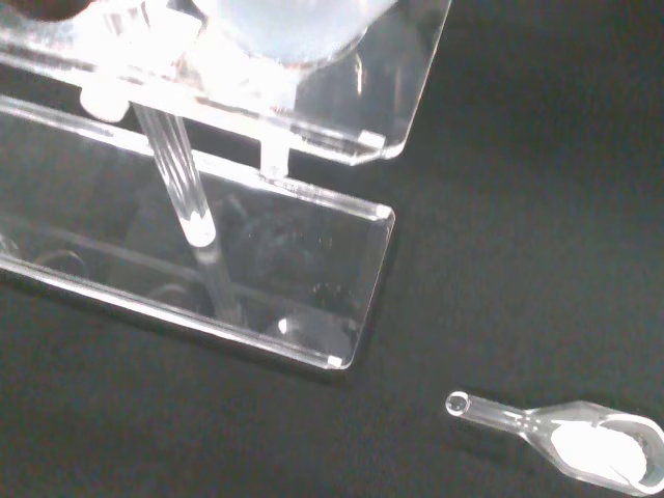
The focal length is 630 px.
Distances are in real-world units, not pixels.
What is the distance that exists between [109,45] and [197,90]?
0.03 m

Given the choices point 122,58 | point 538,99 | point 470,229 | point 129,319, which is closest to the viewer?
point 122,58

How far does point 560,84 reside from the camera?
1.333ft

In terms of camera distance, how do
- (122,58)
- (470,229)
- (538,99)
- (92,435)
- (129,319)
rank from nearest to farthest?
(122,58)
(92,435)
(129,319)
(470,229)
(538,99)

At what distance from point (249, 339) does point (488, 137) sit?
18.9 cm

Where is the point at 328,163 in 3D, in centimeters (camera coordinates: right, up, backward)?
(-0.4, 5.2, -37.5)

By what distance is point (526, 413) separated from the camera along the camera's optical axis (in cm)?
31.6

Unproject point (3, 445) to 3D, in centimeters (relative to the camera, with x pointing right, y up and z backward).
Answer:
(-15.7, -9.3, -30.4)

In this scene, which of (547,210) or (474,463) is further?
(547,210)

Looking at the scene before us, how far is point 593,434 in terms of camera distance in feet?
1.02

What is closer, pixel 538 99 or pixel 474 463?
pixel 474 463

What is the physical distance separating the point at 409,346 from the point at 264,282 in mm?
84

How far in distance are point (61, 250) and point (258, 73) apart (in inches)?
8.52

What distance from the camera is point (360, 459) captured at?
1.009ft

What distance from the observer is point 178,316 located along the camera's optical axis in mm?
332

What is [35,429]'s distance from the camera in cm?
30.7

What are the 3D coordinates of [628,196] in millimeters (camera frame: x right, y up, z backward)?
(171, 31, -374)

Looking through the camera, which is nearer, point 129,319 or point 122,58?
point 122,58

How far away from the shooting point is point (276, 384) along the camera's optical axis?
32.1cm

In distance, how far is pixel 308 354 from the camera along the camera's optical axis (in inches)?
12.86

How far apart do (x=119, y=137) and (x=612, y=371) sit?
302mm

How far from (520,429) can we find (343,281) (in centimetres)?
11.5

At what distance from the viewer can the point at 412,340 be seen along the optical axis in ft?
1.09
